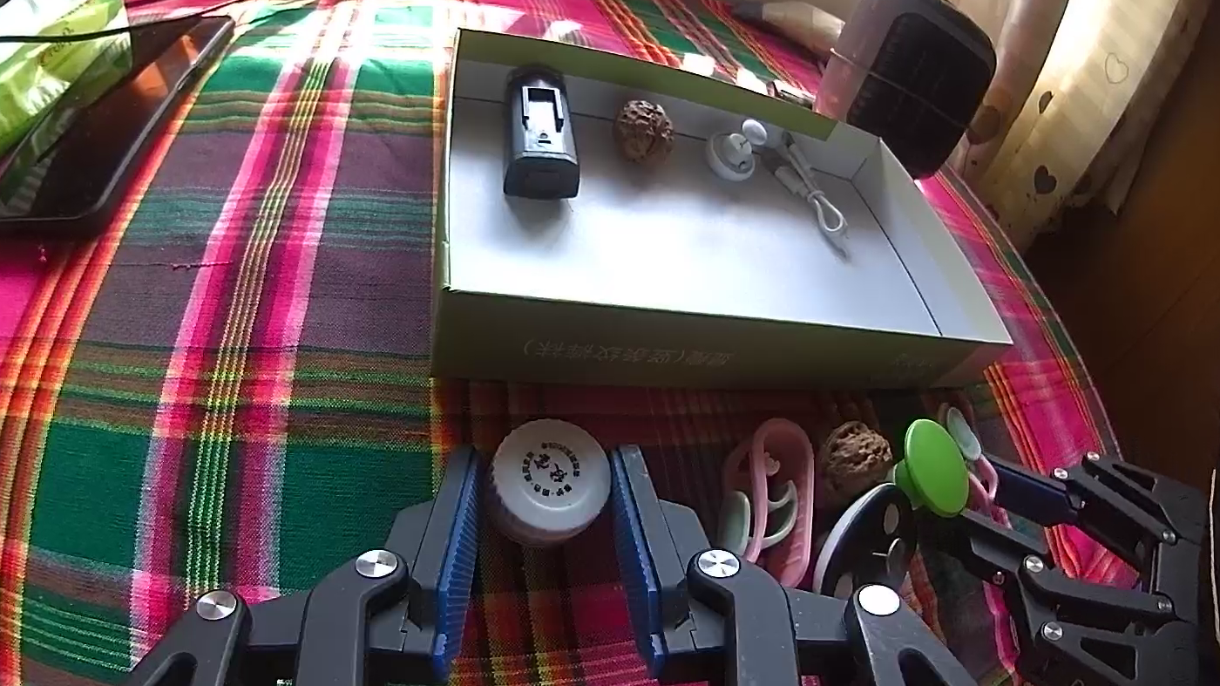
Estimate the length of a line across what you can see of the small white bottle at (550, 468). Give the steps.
Real size ~ 2.9 cm
Opposite edges: (550, 418), (550, 546)
Apparent size = 546 - 418 = 128 px
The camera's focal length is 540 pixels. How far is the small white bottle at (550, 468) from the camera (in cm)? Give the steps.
Depth = focal length * real size / apparent size = 540 * 2.9 / 128 = 12.2 cm
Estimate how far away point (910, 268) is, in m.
0.235
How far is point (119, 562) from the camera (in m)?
0.088
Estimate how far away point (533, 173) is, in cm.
18.0
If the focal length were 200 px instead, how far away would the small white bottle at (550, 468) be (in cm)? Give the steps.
Depth = focal length * real size / apparent size = 200 * 2.9 / 128 = 4.5 cm
